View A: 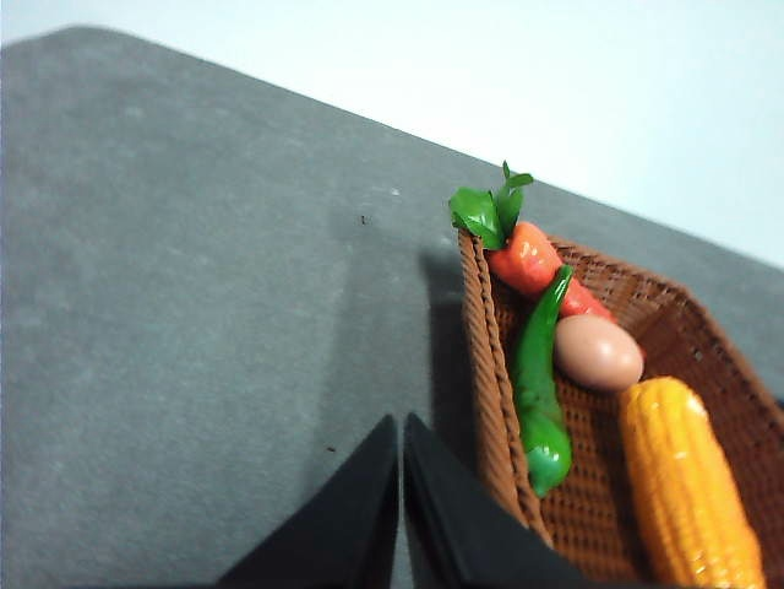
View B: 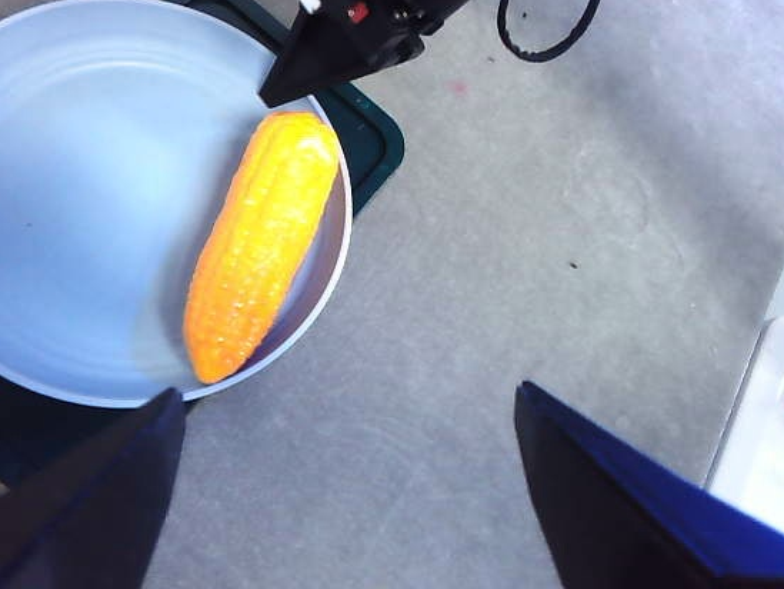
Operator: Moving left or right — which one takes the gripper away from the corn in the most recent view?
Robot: Right.
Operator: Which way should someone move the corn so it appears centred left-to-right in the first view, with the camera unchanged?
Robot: Left.
